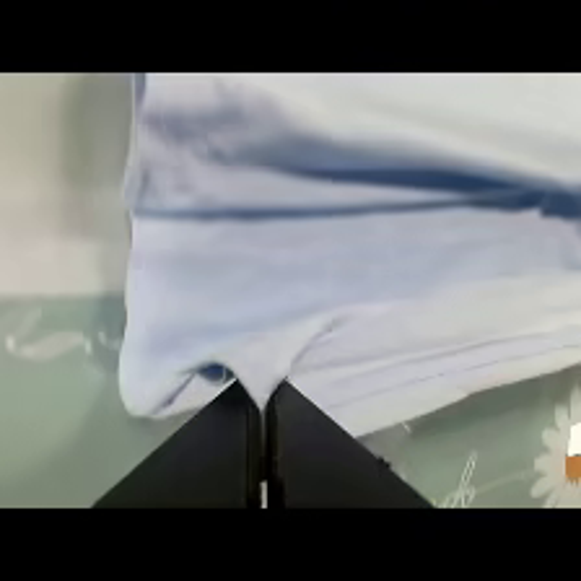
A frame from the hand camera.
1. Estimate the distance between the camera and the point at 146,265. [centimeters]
25.4 centimeters
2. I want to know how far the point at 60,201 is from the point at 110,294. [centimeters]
4.1 centimeters
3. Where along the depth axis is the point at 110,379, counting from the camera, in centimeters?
25.4 centimeters
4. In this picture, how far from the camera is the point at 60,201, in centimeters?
23.0 centimeters
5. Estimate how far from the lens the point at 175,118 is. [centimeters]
24.4 centimeters
